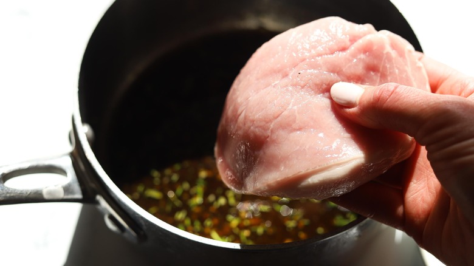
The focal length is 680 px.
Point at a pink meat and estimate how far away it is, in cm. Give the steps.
Position in the image: (304, 117)
Edges: (228, 184), (399, 37)
Apparent size = √((399 − 228)² + (184 − 37)²) = 225 px
True size ≈ 10.5 cm
Depth = focal length × true size / apparent size = 680 × 10.5 / 225 = 31.7 cm
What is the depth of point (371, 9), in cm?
40.3
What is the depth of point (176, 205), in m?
0.410
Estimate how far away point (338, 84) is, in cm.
30.6
